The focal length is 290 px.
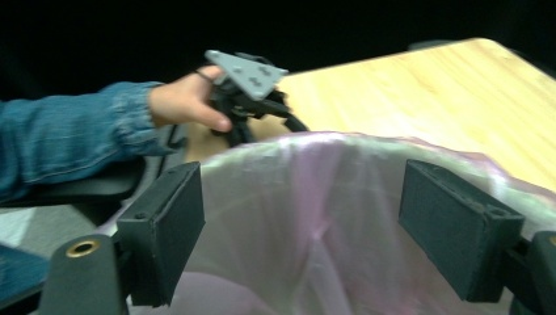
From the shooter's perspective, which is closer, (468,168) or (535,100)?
(468,168)

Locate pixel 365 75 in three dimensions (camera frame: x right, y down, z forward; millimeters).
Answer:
(161, -151, 518)

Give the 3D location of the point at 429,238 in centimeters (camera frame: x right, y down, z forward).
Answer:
(4.7, 2.5, 8.7)

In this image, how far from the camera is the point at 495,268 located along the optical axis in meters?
0.07

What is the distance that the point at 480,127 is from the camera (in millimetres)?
404

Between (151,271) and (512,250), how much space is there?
86mm

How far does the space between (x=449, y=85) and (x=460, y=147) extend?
14.2cm

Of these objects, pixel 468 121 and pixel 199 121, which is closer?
pixel 199 121

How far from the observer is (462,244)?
74mm

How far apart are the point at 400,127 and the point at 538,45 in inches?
55.67

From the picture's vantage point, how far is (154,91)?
36.0 centimetres

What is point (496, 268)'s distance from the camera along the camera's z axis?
0.07m

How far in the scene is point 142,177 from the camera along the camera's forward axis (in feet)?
1.32

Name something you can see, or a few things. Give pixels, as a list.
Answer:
- pink plastic liner (308, 223)

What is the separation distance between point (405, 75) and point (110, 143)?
0.48m

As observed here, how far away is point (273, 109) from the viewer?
0.37m

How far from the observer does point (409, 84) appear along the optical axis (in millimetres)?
487
